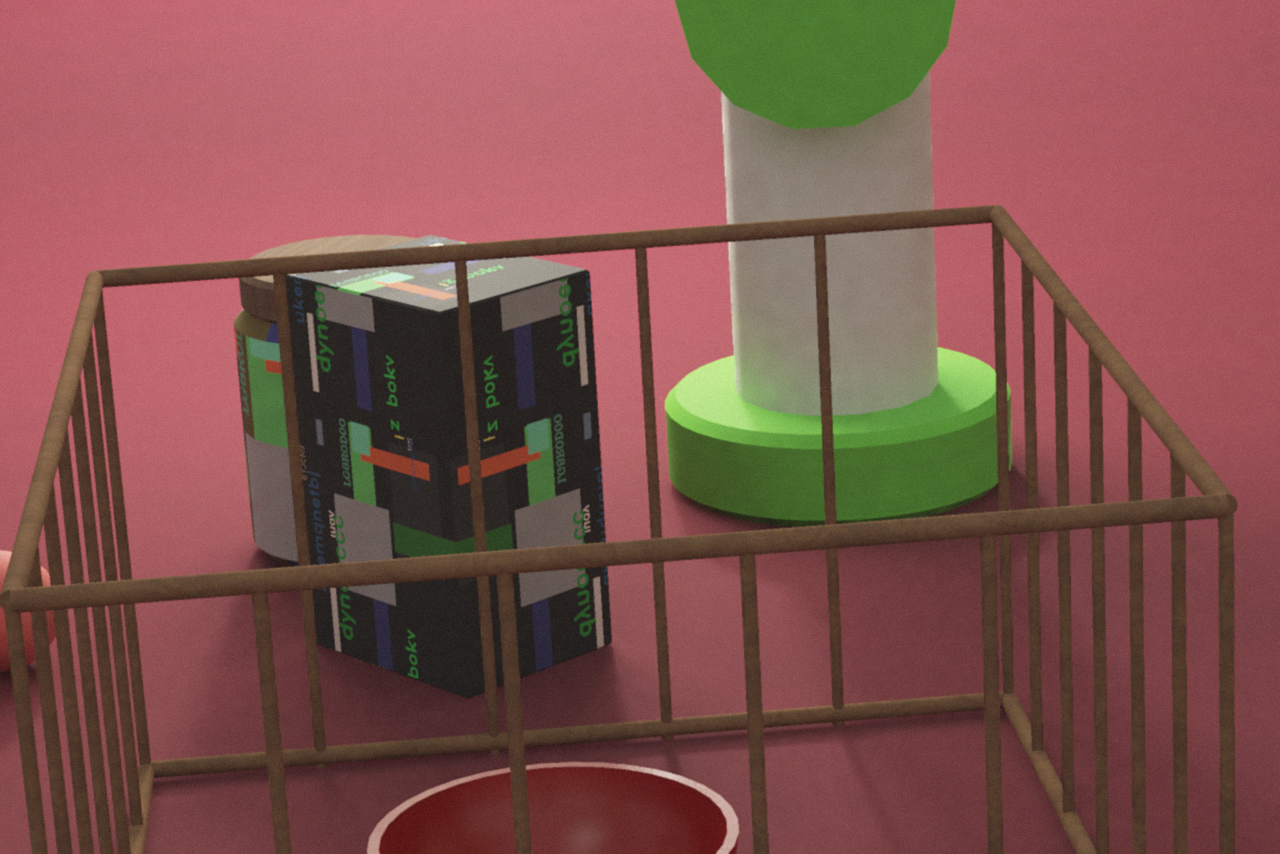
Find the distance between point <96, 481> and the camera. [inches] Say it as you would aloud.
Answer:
thirty-eight inches
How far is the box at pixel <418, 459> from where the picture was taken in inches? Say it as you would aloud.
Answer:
forty-three inches
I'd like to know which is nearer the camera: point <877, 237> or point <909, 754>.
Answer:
point <909, 754>
